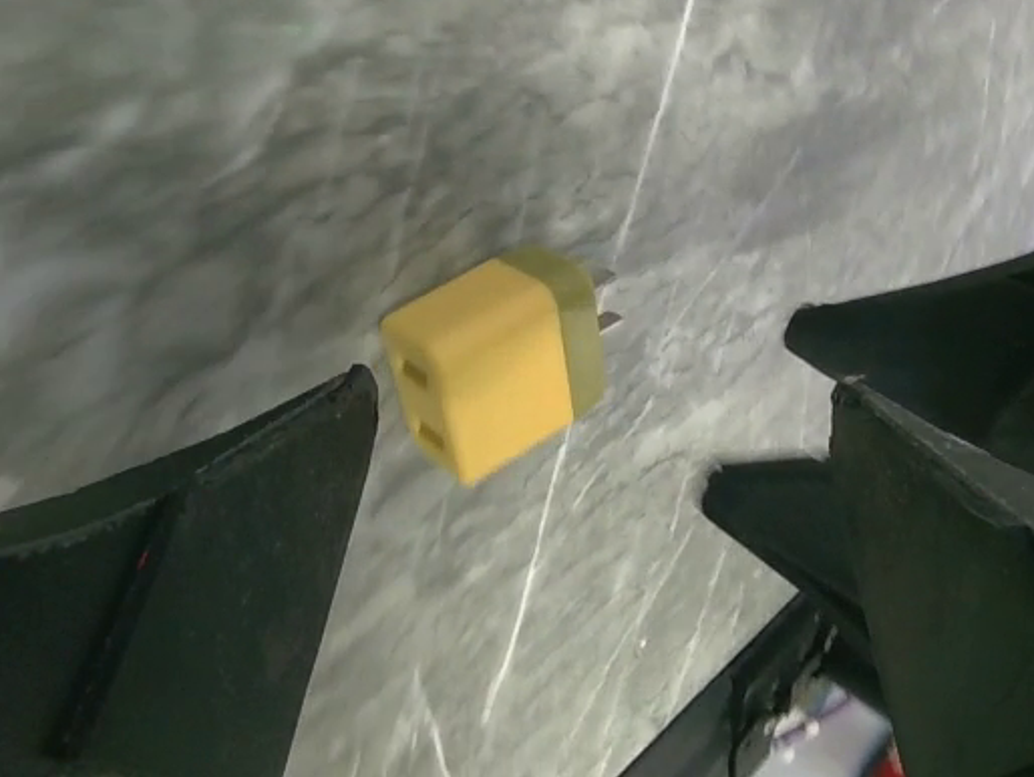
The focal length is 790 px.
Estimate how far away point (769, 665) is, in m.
0.42
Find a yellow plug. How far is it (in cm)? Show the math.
Position in the image: (495, 355)
Edge pixels: (404, 414), (597, 301)
Size in the image = sqrt((597 - 404)^2 + (414 - 301)^2) = 224 px
Real size: about 5.1 cm
Distance from the camera = focal length * real size / size in the image = 790 * 5.1 / 224 = 18.0 cm
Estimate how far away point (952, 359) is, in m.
0.22
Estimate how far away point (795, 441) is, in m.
0.37
